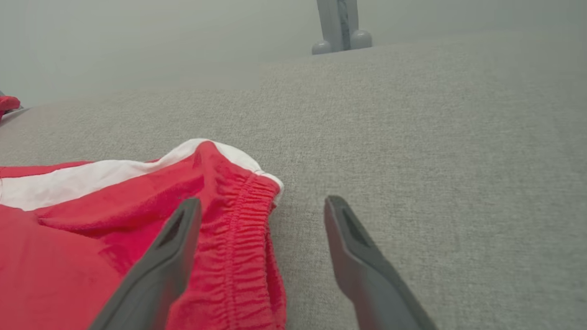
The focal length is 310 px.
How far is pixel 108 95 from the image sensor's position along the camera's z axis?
16.06 inches

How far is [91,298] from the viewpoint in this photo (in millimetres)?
138

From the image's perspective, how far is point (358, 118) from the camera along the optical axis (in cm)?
23.5

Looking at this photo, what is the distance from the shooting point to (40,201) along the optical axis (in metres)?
0.215

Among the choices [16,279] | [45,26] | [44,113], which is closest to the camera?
[16,279]

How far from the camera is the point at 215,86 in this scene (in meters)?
0.336

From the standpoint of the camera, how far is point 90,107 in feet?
1.265

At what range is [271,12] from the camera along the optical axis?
0.577 m

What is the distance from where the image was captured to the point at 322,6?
1.851ft

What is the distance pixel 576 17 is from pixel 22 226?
2.501ft

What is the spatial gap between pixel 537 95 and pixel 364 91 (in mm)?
113

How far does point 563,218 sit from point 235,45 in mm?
602

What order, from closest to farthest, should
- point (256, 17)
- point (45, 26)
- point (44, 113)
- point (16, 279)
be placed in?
point (16, 279)
point (44, 113)
point (256, 17)
point (45, 26)

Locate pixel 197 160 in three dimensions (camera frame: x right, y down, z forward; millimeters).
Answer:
(-52, -3, 161)

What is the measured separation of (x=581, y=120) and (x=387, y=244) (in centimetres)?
14.3

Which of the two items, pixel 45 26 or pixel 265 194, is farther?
pixel 45 26

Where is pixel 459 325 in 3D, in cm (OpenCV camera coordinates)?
(7.0, 6.8, 13.2)

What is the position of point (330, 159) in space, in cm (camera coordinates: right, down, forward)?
(2.4, -0.3, 21.0)

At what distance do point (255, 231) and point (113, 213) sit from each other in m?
0.107

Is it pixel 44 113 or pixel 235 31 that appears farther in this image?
pixel 235 31

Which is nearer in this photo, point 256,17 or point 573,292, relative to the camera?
point 573,292

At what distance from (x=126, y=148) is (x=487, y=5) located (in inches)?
23.11

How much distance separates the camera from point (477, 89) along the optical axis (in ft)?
0.767
